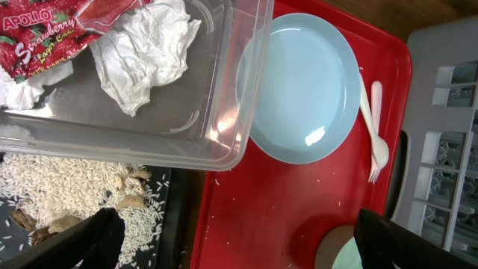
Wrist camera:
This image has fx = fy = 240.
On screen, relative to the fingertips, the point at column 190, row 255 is lower.
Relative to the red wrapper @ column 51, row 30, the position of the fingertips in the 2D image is lower.
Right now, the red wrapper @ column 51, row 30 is 21.6 cm from the gripper tips.
